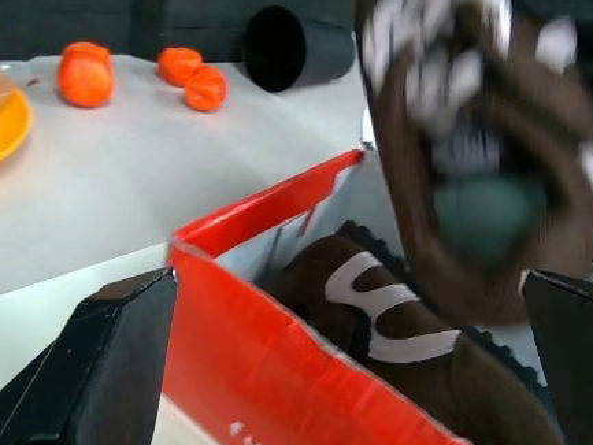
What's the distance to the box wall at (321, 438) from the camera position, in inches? about 6.6 inches
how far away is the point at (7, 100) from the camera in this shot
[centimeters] about 34.8 centimeters
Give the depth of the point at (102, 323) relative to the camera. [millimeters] about 73 millimeters
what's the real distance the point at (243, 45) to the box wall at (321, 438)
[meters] about 0.434 meters
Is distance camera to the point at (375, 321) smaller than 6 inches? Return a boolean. false
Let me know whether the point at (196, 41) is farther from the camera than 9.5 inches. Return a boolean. true
